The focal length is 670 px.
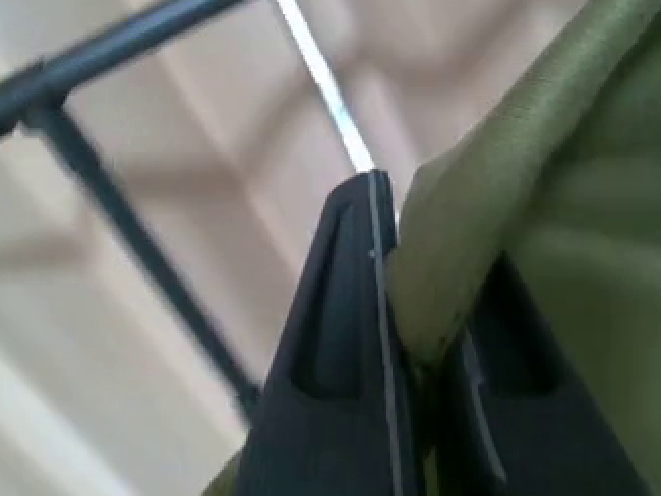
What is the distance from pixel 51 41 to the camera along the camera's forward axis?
492 millimetres

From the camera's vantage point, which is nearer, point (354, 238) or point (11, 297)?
point (354, 238)

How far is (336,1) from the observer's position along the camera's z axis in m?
0.498

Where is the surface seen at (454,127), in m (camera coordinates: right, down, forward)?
(0.120, -0.117, 0.625)

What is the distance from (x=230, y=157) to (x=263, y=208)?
0.062 m

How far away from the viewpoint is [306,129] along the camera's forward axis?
0.571 meters

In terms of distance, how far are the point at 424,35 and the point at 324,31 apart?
11.1 cm

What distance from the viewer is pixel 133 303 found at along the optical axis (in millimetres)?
683

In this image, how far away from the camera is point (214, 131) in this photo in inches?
24.18

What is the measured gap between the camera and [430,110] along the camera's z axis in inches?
23.01

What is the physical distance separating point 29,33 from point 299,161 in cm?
23.9

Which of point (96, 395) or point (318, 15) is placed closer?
point (318, 15)

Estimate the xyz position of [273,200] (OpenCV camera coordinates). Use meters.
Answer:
(-0.054, -0.048, 0.646)

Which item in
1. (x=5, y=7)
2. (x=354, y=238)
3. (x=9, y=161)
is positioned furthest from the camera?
(x=9, y=161)

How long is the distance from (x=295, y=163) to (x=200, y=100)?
10.3 centimetres

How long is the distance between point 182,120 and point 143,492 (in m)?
0.423

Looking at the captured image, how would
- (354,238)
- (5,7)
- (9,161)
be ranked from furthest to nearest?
(9,161) > (5,7) > (354,238)

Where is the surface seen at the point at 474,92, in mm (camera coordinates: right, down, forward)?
(139, -149, 619)

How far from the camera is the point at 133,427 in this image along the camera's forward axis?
0.719m

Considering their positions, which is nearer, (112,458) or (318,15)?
(318,15)

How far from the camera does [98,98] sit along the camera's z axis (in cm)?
54.9

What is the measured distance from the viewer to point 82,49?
353mm

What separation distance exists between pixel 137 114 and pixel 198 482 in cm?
44.8
